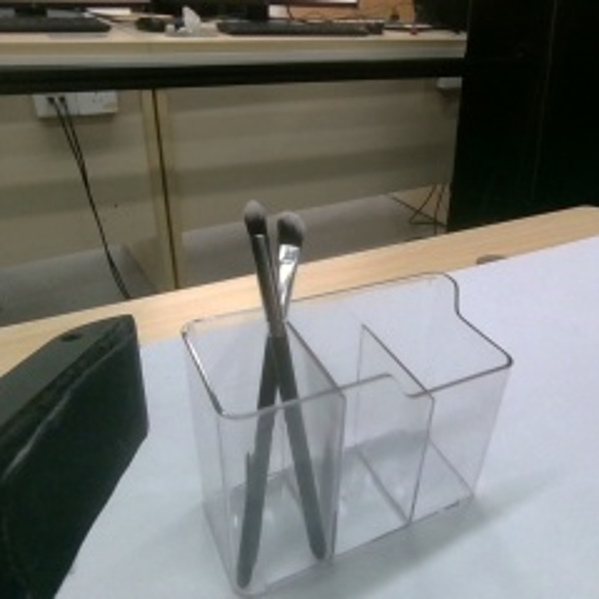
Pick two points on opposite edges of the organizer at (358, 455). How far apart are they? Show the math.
Real size ≈ 11.3 cm
Edges: (330, 296), (378, 539)
Size in pixels = √((378 − 330)² + (539 − 296)²) = 248 px
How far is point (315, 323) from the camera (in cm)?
24.4
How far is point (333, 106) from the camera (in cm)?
162.9
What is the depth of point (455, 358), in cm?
26.4
